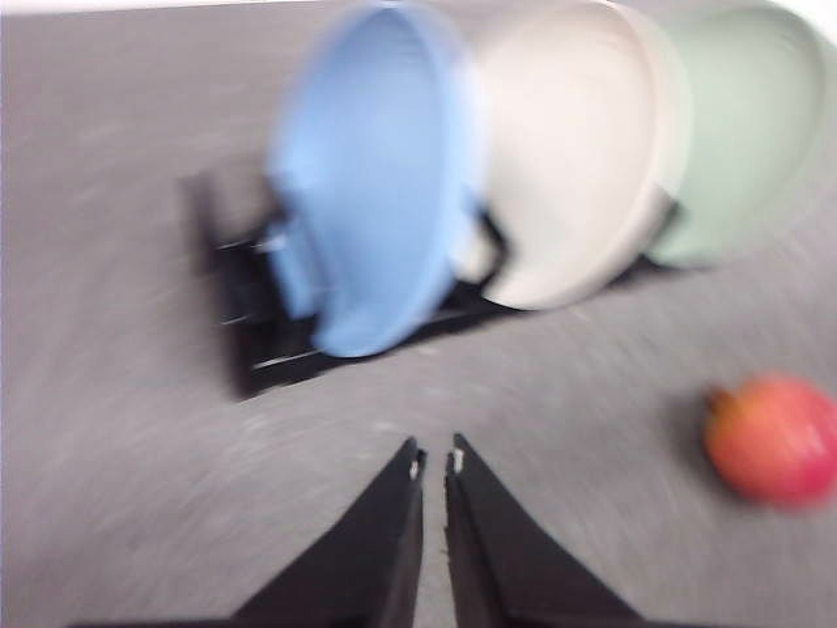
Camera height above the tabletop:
343 millimetres
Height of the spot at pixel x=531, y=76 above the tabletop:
128 millimetres
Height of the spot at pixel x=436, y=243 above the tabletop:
122 millimetres
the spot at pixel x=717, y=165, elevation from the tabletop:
85 millimetres
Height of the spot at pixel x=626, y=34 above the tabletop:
182 millimetres
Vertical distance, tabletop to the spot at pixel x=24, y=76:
0 millimetres
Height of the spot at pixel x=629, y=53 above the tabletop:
174 millimetres
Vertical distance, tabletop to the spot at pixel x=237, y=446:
0 millimetres
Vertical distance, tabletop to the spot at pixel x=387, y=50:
160 millimetres
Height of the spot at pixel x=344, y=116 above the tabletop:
102 millimetres
